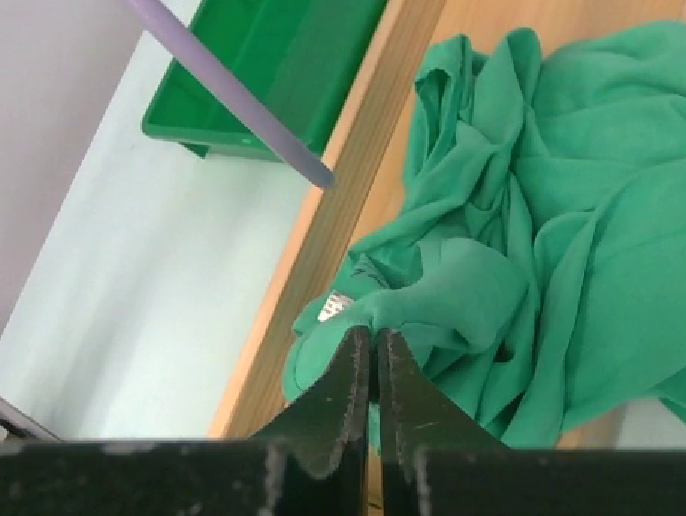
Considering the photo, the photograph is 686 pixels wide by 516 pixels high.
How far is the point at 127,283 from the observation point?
0.627 meters

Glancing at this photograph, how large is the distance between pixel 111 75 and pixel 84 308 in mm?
402

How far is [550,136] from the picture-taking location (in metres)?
0.338

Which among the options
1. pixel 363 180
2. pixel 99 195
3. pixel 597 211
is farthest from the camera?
pixel 99 195

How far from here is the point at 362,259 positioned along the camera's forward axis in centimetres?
39.9

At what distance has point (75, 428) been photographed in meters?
0.591

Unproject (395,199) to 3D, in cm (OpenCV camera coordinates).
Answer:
(4.1, -4.5, 45.0)

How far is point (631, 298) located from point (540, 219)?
0.264ft

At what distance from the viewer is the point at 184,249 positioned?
1.938ft

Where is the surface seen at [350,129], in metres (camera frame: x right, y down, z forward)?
(0.006, -0.096, 0.441)

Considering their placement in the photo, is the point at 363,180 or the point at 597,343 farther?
the point at 363,180

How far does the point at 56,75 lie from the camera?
0.830 meters

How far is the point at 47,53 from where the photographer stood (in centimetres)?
81.9

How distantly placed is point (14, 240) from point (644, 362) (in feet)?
2.679

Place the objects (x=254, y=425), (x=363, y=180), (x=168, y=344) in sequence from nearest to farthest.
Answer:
(x=254, y=425), (x=363, y=180), (x=168, y=344)

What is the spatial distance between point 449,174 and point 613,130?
0.094 metres

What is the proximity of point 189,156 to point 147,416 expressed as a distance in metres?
0.276

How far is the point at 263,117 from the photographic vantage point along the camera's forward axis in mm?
264

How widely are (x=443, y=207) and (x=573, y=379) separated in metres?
0.132

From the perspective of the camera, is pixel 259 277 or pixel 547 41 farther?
pixel 259 277

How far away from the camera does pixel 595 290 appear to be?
0.864 feet

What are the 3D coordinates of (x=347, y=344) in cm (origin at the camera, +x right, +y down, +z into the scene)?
(0.1, 2.0, 13.2)
